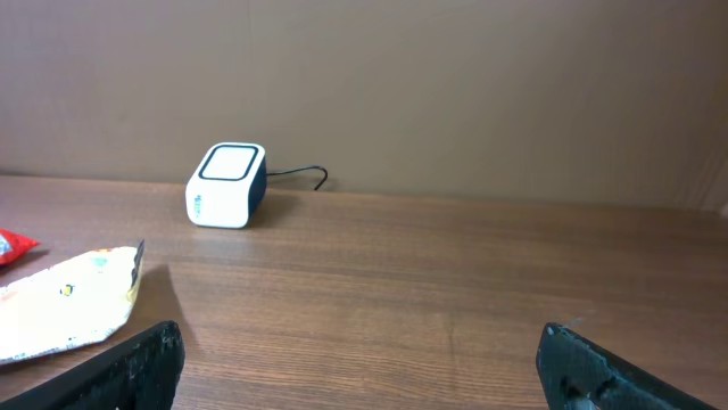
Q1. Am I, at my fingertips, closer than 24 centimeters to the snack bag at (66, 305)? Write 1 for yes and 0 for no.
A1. 0

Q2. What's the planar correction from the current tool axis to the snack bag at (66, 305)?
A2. 25.0 centimeters to the left; 13.6 centimeters down

